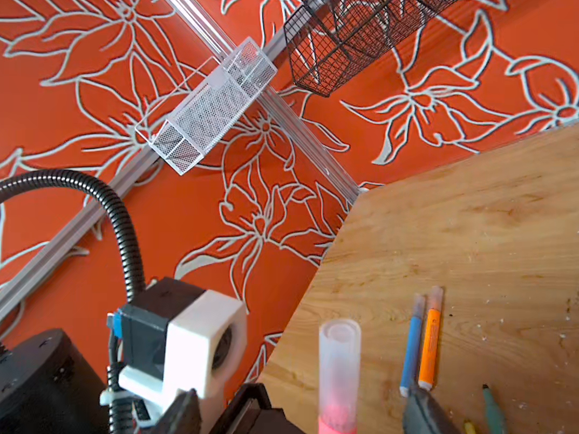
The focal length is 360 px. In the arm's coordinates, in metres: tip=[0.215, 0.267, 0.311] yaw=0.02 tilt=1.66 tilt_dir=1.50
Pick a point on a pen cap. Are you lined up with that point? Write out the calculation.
Pen cap: at (338, 333)
Going straight down, the gripper lands: below the image
Gap right in the image: about 0.007 m
Gap up in the image: about 0.033 m
Image right, in the arm's axes = (cos(yaw), sin(yaw)) = (cos(0.02), sin(0.02)) = (1.000, 0.020)
Image up, in the arm's axes = (-sin(yaw), cos(yaw)) = (-0.020, 1.000)
Move = gap right * image right + gap up * image up = 0.007 * (1.000, 0.020) + 0.033 * (-0.020, 1.000) = (0.006, 0.033) m
Target = tip + move = (0.215, 0.267) + (0.006, 0.033) = (0.221, 0.300) m
Length of the move = sqrt(0.006^2 + 0.033^2) = 0.034 m
Lined up (within 0.02 m)? 0.034 >= 0.02, so no
